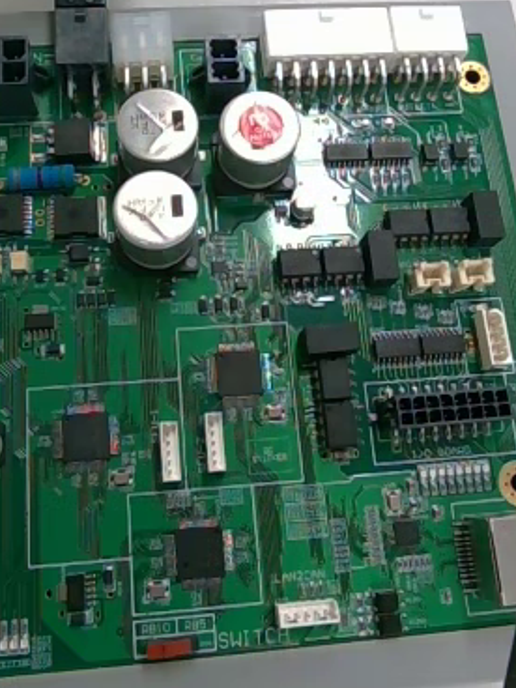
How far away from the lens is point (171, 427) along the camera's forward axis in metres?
0.155

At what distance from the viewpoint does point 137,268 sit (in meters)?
0.162

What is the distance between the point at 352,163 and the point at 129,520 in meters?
0.095

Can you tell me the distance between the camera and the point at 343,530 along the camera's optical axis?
15.7 centimetres

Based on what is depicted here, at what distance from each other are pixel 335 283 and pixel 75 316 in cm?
5.8

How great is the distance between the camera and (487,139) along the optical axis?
0.179 m

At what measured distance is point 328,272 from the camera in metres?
0.162

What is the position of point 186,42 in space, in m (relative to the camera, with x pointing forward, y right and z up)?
(0.178, -0.018, 0.076)

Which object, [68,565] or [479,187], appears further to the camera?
[479,187]

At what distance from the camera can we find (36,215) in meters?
0.162

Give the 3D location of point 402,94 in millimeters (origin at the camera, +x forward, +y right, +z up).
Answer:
(178, 36, 62)

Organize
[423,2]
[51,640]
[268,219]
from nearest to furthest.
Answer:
[51,640] < [268,219] < [423,2]

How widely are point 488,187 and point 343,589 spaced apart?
0.098m

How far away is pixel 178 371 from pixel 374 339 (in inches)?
1.71

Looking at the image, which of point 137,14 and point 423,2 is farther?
point 423,2

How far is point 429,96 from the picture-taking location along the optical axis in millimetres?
180

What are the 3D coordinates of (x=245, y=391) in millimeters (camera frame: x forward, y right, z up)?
(158, -3, -10)

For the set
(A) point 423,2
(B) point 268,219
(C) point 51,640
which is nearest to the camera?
(C) point 51,640

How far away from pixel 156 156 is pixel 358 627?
0.344 feet

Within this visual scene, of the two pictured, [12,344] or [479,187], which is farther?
[479,187]

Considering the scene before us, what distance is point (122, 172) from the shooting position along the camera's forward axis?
16.6 centimetres

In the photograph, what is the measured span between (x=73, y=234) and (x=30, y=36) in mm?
55

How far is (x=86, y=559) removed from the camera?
151mm
